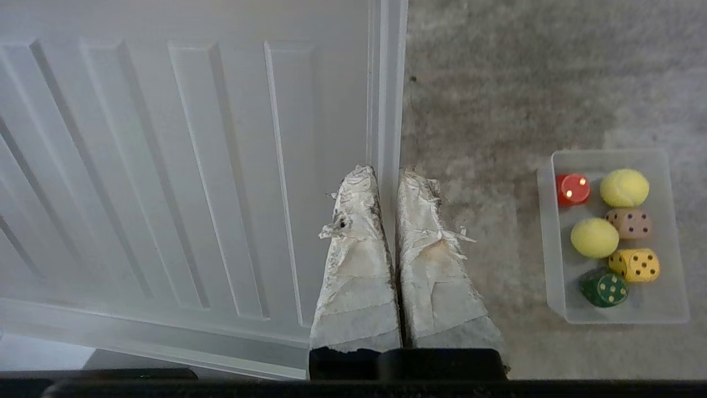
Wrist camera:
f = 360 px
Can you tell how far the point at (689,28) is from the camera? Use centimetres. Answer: 65.8 cm
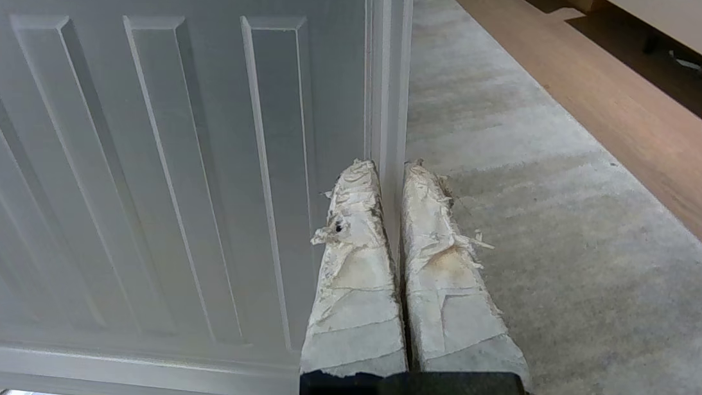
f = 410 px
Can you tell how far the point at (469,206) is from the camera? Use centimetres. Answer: 95.7 cm
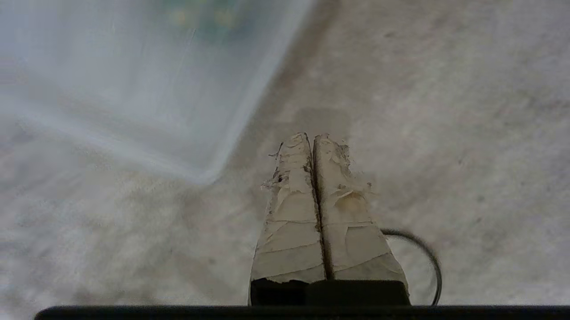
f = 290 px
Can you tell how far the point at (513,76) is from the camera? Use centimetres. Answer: 24.3 cm
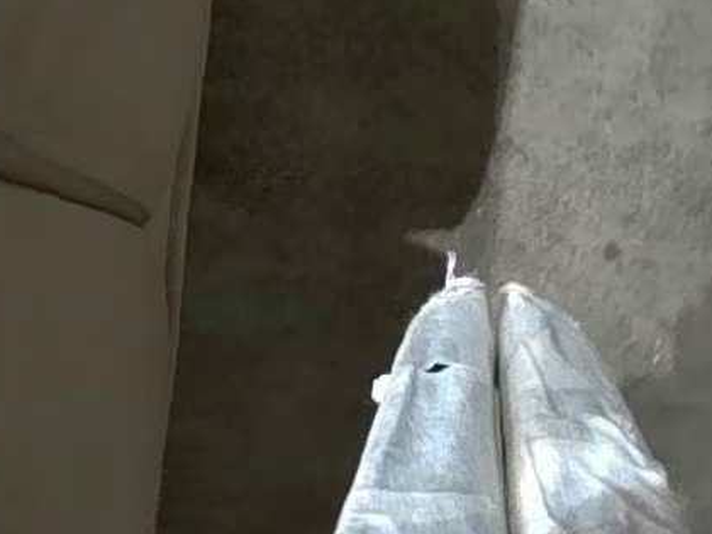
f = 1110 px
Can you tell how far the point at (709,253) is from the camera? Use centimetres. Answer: 57.3 cm
